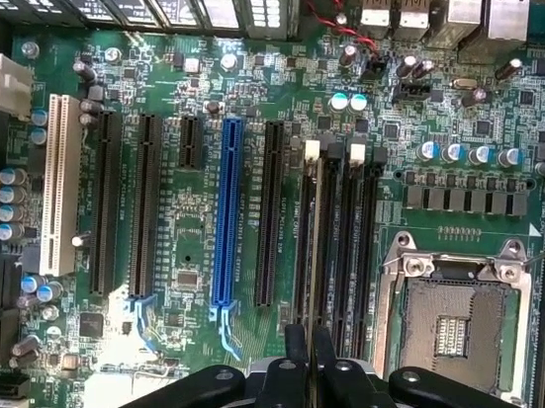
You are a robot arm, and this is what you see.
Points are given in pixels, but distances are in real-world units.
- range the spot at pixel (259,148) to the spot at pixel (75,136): 0.089 meters.
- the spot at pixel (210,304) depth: 0.187 meters.
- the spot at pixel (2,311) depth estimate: 0.179 meters.
